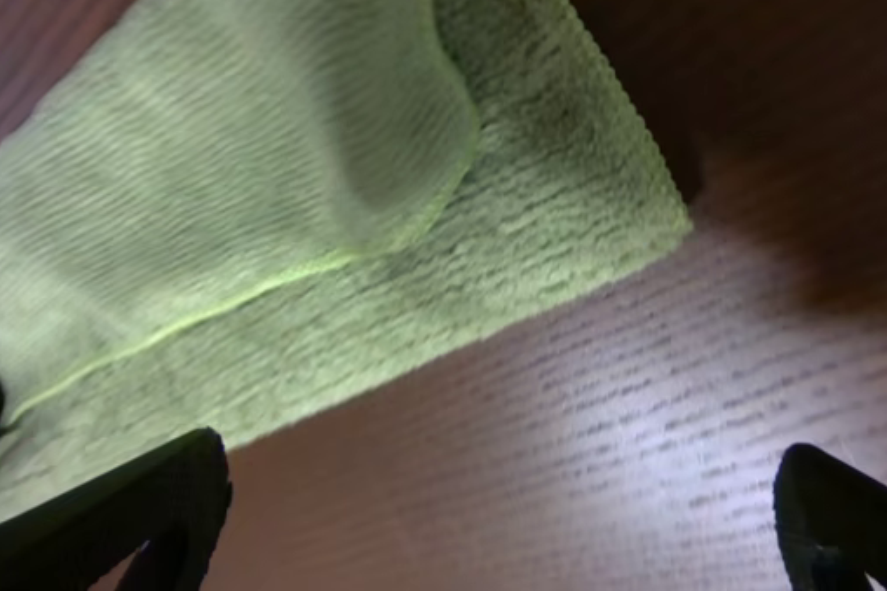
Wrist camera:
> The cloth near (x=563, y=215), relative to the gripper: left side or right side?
right
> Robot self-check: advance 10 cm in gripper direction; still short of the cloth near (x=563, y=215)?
no
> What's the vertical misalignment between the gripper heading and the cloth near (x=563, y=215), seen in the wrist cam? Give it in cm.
up: 3.2
